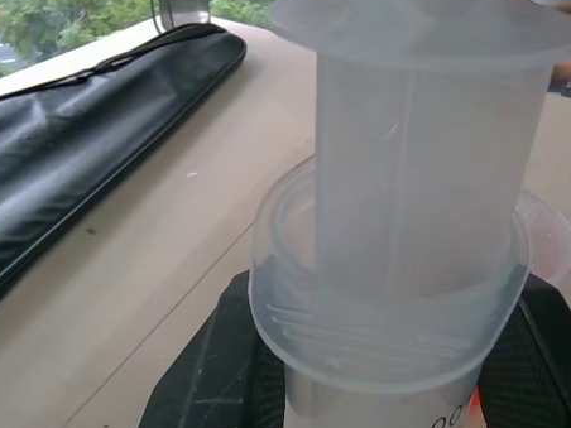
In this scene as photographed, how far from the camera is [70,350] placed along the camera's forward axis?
291mm

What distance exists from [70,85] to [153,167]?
121mm

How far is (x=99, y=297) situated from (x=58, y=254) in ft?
0.17

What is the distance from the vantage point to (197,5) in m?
0.60

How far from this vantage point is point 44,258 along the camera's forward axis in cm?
34.7

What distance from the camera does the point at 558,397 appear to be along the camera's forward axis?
5.7cm

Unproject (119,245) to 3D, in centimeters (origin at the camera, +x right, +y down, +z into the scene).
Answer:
(-11.3, 2.3, 35.8)

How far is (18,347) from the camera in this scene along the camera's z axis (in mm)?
292

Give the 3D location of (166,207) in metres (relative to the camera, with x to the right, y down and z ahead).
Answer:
(-0.089, -0.004, 0.390)

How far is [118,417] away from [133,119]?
270 millimetres

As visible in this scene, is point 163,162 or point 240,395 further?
point 163,162

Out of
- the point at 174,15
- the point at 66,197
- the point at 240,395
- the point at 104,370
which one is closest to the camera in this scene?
the point at 240,395

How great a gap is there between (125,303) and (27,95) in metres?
0.24

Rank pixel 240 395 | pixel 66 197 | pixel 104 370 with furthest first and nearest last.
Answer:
pixel 66 197 → pixel 104 370 → pixel 240 395

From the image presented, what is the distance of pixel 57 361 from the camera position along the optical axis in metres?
0.28

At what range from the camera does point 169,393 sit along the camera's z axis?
63 millimetres

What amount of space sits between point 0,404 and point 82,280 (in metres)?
0.09

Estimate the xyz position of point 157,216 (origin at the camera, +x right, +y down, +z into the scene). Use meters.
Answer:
(-0.093, 0.003, 0.382)

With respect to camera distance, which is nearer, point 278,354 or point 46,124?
point 278,354

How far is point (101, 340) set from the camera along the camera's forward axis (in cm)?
29.7

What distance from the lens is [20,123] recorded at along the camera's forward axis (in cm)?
42.2

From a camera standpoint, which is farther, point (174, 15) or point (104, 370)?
point (174, 15)

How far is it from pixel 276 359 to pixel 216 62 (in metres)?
0.50
